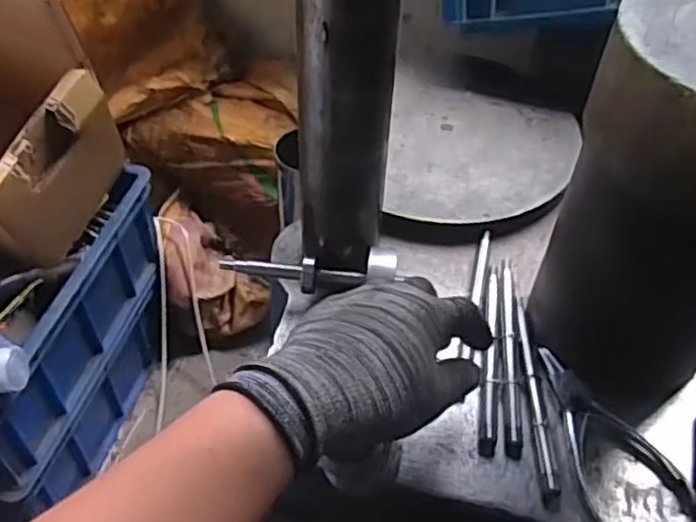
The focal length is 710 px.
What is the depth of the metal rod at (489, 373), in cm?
53.0
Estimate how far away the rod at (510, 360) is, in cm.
52.9
